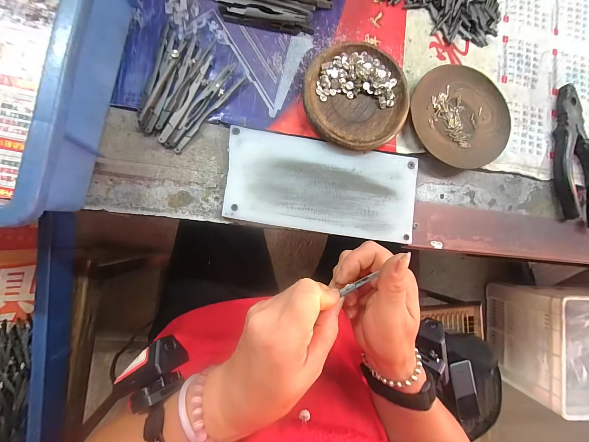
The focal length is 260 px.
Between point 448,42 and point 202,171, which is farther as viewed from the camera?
point 448,42

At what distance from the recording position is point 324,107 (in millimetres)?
273

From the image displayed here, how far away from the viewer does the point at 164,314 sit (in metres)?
0.397

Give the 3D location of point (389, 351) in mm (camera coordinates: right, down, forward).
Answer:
(78, 107, 213)

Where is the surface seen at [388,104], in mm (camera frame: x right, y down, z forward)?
(102, -126, 281)

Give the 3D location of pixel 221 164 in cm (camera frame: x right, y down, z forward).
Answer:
(-7.3, -5.7, 26.3)

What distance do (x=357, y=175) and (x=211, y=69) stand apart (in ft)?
0.608

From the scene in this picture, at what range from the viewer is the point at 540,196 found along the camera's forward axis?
312 millimetres

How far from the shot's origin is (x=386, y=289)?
7.88 inches

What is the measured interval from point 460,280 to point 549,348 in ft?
0.958

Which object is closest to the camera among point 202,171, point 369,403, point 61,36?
point 61,36

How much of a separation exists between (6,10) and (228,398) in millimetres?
397

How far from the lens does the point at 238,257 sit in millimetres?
424

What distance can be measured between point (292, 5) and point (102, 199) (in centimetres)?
27.3

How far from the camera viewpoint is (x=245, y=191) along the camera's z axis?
0.834 feet

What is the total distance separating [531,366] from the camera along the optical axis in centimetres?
82.3

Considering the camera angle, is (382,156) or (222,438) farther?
(382,156)

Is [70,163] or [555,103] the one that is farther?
[555,103]

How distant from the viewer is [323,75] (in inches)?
10.65

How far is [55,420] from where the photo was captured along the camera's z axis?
35.4 centimetres

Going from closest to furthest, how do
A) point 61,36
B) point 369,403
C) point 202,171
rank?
point 61,36 → point 202,171 → point 369,403

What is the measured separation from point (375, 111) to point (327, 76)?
63 millimetres

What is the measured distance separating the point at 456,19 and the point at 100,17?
366 millimetres
